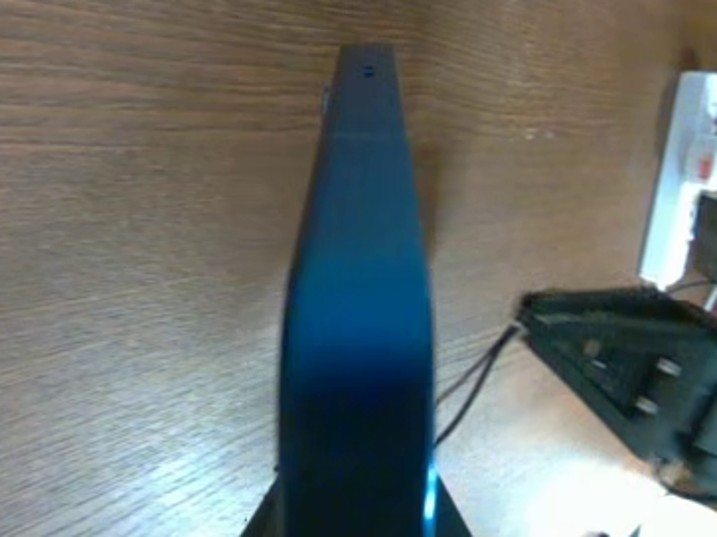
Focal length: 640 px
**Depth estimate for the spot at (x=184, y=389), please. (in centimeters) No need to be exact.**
Approx. 27 centimeters.

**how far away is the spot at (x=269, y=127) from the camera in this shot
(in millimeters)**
Approx. 272 millimeters.

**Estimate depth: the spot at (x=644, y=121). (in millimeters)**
Approx. 558 millimeters.

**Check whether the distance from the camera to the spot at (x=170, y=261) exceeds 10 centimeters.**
Yes.

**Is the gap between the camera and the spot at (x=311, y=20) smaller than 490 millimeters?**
Yes.

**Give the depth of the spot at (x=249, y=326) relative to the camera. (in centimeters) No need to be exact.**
Approx. 29 centimeters.

